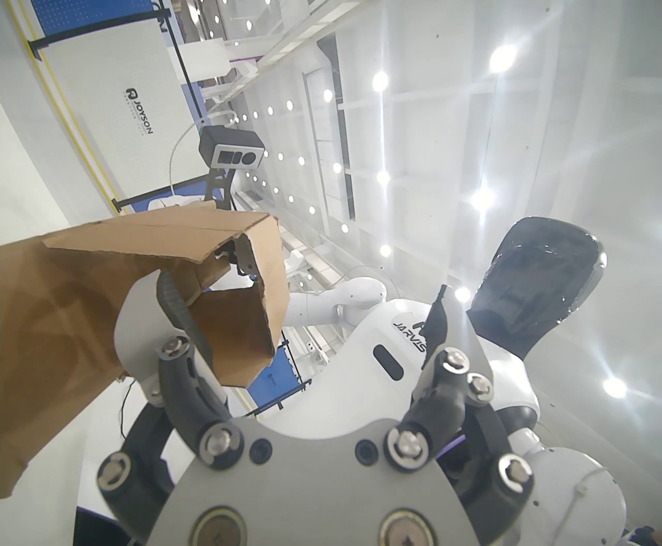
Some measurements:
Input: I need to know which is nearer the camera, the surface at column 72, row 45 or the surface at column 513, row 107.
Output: the surface at column 72, row 45
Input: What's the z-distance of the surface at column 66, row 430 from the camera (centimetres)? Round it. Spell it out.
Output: twenty-nine centimetres
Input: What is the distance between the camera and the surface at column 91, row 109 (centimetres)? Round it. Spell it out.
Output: two hundred six centimetres
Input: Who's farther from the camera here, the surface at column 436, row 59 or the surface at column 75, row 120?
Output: the surface at column 436, row 59
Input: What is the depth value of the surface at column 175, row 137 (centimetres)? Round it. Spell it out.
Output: two hundred forty-one centimetres
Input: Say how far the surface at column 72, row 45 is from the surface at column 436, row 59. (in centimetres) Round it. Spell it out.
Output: four hundred twenty-nine centimetres
